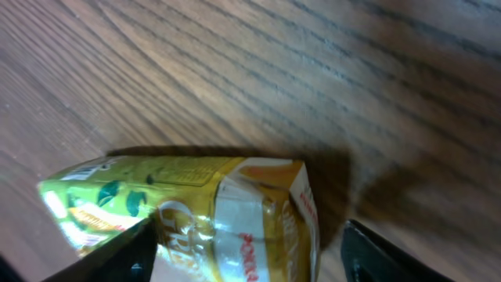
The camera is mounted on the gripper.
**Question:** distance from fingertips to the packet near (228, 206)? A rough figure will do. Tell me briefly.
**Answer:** roughly 2 centimeters

